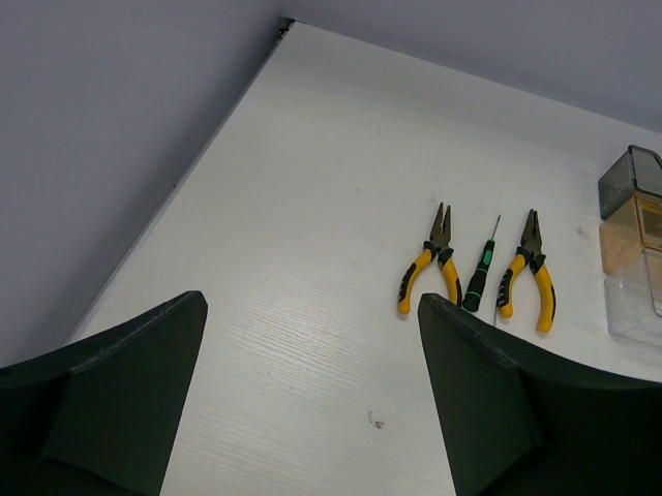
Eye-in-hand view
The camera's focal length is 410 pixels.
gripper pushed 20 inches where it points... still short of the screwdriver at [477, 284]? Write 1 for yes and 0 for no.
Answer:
0
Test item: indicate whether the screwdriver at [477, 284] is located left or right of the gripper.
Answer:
Right
